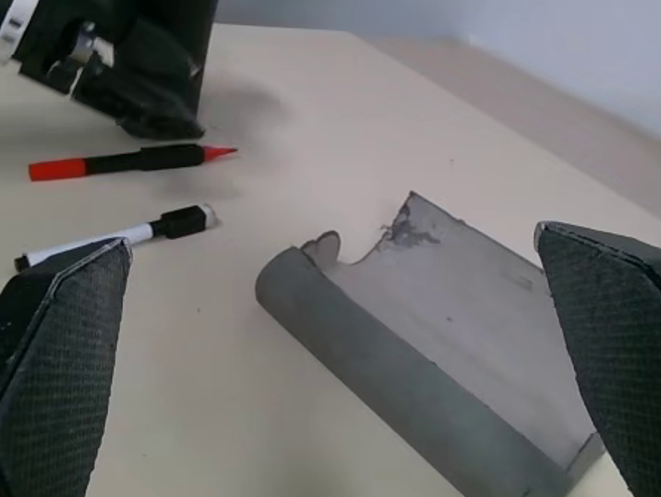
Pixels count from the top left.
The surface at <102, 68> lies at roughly 13.0in from the camera.
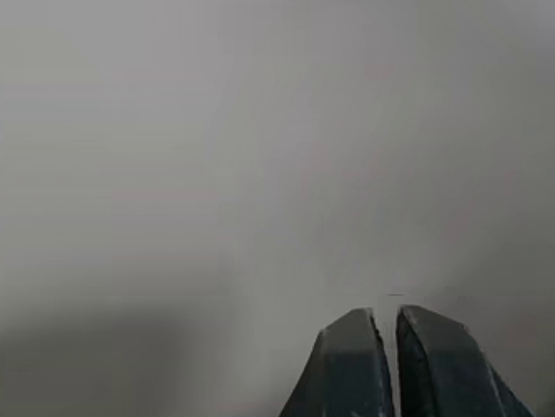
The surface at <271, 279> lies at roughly 5.0in from the camera.
